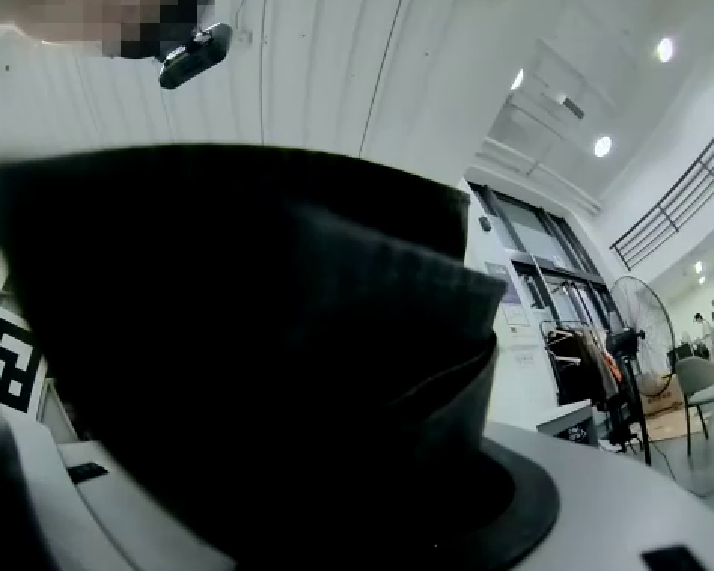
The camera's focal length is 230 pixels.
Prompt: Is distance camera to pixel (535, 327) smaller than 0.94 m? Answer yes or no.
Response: no

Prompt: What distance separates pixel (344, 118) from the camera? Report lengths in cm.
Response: approximately 141.8 cm

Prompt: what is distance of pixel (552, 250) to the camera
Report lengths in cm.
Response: approximately 331.4 cm

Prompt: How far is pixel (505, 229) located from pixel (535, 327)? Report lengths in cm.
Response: approximately 203.0 cm

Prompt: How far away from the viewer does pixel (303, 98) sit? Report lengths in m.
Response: approximately 1.280 m

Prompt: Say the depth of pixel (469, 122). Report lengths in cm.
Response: approximately 125.7 cm

